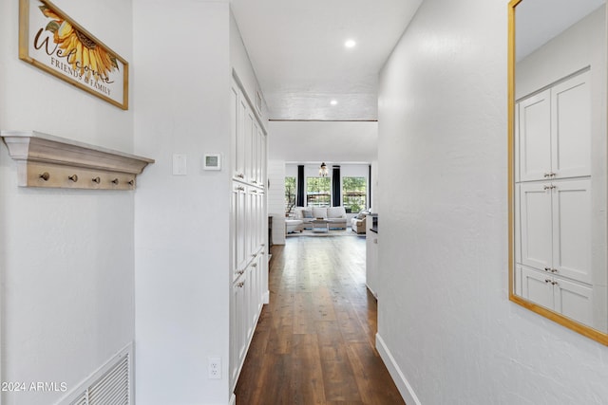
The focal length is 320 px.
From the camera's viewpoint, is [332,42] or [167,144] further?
[332,42]

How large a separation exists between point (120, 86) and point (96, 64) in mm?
203

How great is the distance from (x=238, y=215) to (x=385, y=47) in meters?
1.61

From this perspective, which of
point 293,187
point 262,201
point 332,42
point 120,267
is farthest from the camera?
point 293,187

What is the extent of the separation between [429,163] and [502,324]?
873 mm

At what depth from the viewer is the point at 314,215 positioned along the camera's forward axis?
39.5ft

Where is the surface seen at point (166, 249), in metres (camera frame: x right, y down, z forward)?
(-0.77, 0.27, 1.79)

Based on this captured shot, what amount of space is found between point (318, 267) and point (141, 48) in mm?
4775

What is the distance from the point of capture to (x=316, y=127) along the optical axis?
5789 millimetres

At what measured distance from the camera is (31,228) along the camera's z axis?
3.71 feet

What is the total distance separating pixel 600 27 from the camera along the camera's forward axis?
0.72 m

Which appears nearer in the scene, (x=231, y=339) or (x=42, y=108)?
(x=42, y=108)

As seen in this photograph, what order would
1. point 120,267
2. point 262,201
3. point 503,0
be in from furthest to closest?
point 262,201 > point 120,267 > point 503,0

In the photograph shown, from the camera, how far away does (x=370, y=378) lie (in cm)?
229

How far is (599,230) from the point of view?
721 millimetres

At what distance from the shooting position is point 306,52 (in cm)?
243

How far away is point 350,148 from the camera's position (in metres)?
8.05

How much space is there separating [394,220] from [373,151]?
249 inches

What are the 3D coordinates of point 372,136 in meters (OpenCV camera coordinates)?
(1.41, -1.36, 6.52)

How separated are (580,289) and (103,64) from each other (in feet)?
6.56

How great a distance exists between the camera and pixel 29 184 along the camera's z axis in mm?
1097

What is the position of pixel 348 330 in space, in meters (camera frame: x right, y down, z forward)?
(0.43, 1.25, 3.12)

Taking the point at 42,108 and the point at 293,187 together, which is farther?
the point at 293,187
